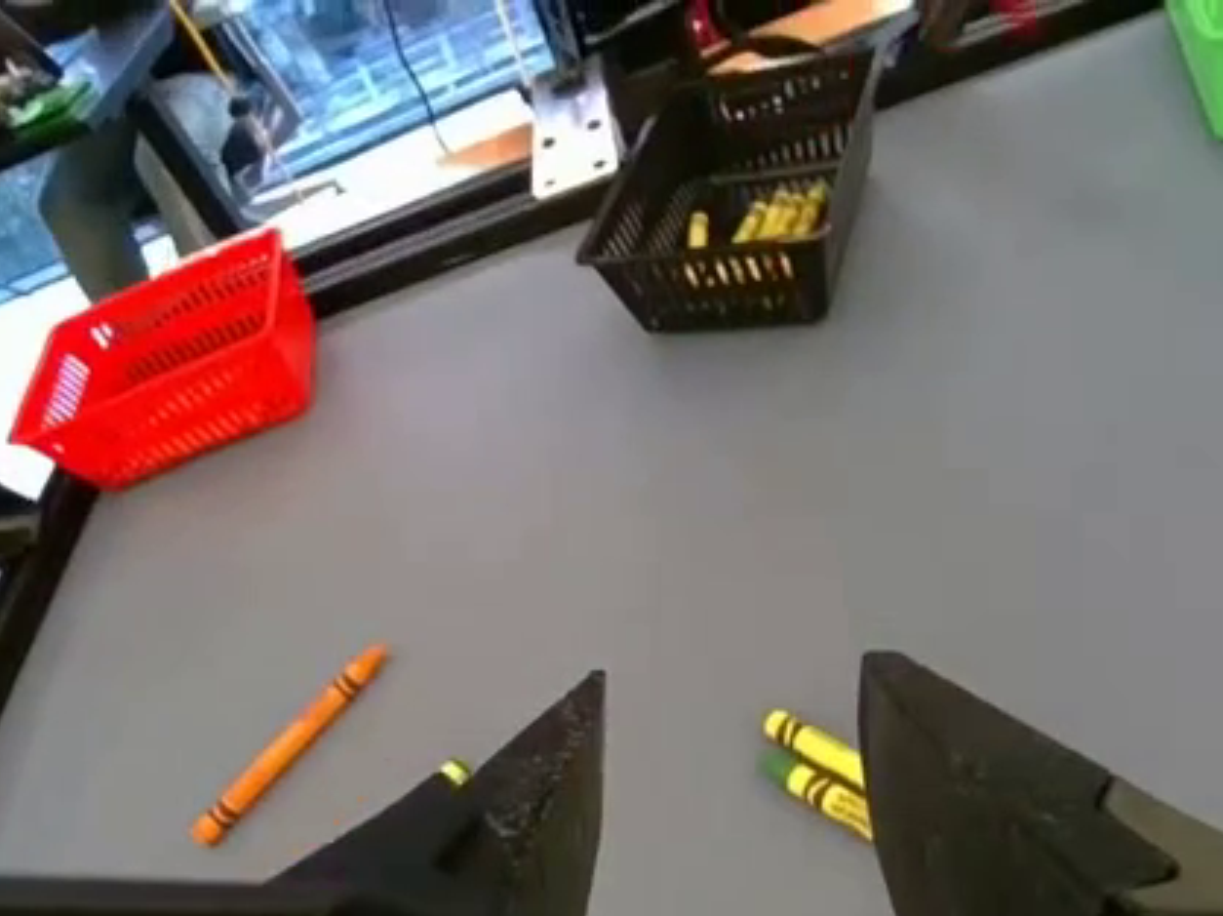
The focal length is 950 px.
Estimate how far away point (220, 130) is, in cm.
207.3
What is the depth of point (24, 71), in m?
1.74
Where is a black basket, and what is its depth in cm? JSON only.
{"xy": [753, 133], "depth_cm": 49.6}
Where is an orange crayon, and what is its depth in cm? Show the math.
Position in the image: (285, 747)
Edge pixels: (198, 842), (380, 647)
Size in pixels = √((380 - 198)² + (842 - 647)²) = 267 px
Actual size ≈ 9.0 cm
Distance = focal length · actual size / size in pixels = 950 · 9.0 / 267 = 32.0 cm
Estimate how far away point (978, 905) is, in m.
0.07
